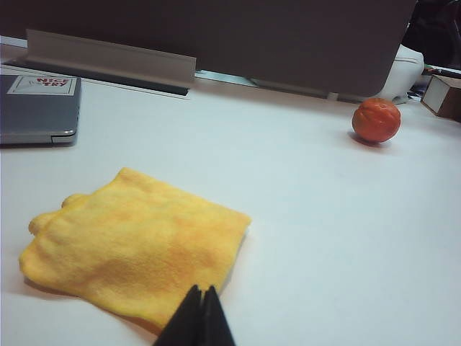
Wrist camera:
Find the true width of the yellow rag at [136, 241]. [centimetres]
16.3

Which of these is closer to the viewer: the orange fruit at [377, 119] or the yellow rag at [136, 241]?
yellow rag

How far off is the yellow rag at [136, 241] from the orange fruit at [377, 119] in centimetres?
44.1

